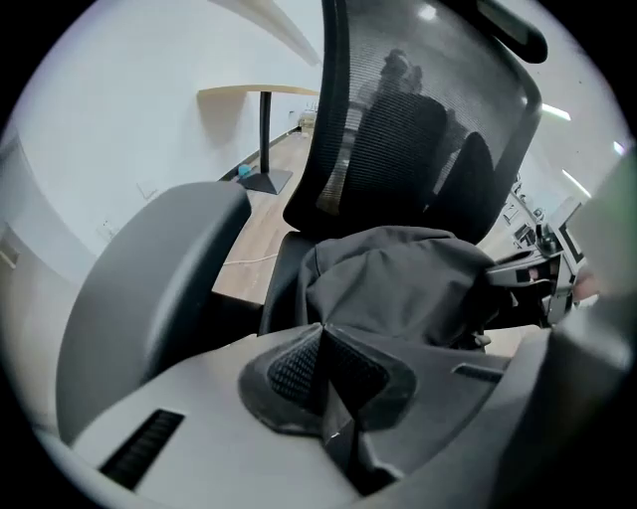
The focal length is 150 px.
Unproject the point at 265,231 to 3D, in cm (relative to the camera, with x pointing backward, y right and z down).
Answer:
(-88.2, -32.3, -13.8)

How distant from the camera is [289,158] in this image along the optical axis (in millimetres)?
1497

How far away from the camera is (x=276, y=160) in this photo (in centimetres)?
141.6

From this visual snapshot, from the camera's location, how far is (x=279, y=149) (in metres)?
1.60

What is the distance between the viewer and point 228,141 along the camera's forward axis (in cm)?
87.9

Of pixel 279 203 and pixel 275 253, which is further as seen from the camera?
pixel 279 203

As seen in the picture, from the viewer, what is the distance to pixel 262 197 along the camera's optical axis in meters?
1.04

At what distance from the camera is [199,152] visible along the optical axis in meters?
0.68

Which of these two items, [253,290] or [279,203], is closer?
[253,290]

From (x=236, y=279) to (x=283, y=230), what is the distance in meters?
0.40

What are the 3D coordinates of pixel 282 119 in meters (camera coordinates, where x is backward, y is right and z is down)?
(-1.596, -0.484, -1.811)

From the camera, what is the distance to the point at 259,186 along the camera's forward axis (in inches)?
42.91

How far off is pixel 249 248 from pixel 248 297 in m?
0.28

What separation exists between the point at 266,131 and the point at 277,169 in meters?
0.43

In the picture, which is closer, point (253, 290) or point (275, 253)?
point (253, 290)

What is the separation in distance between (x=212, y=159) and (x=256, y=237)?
66.4 centimetres

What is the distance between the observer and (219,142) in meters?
0.80
